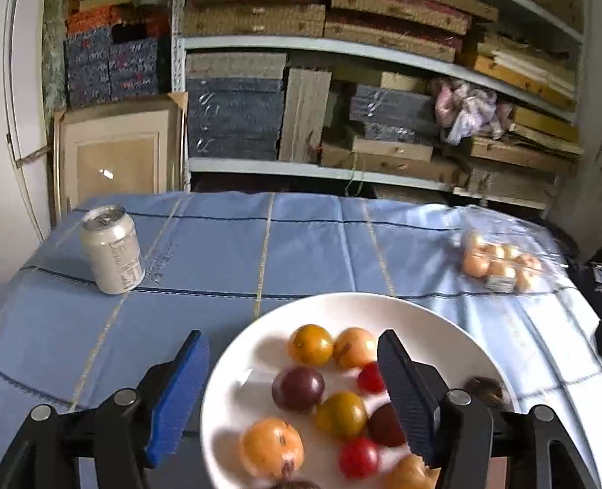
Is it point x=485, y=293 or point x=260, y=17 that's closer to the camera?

Point x=485, y=293.

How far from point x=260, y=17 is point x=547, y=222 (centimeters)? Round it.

Looks like 169 centimetres.

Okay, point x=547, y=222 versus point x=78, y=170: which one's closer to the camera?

Point x=78, y=170 is the nearer one.

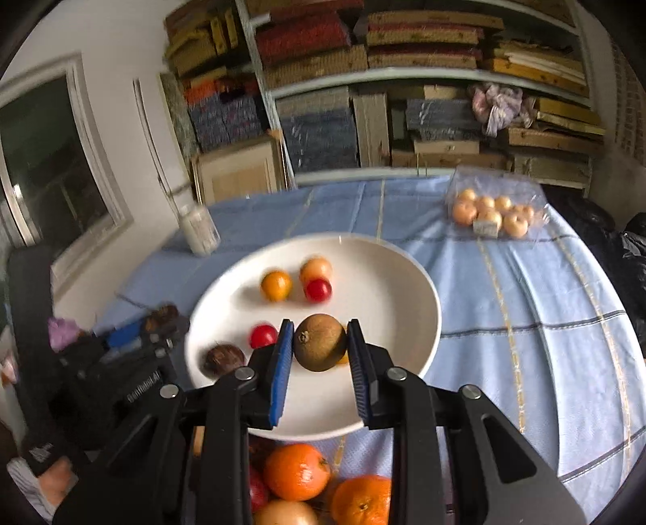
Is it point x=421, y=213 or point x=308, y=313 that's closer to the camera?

Point x=308, y=313.

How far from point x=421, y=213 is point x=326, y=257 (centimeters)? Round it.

Looks like 20 centimetres.

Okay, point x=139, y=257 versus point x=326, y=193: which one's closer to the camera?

Point x=326, y=193 is the nearer one.

